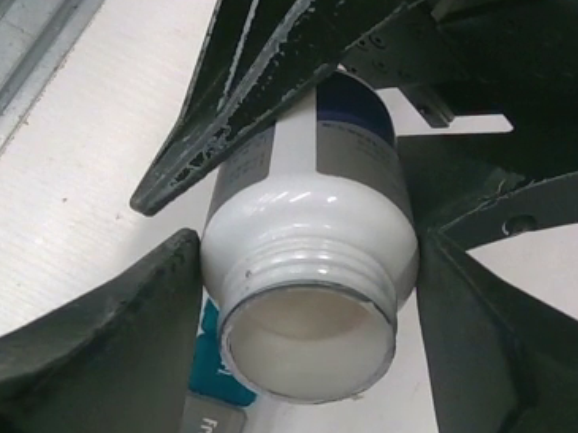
Let's figure out how wide the white bottle at x=308, y=246 is. Report lengths in meters. Answer: I'd estimate 0.046 m.
Please tell me how long the white bottle at x=308, y=246 is. Report lengths in meters. Answer: Around 0.065 m long.
please estimate depth for the white bottle at x=308, y=246
Report lengths in meters. Answer: Somewhere near 0.122 m.
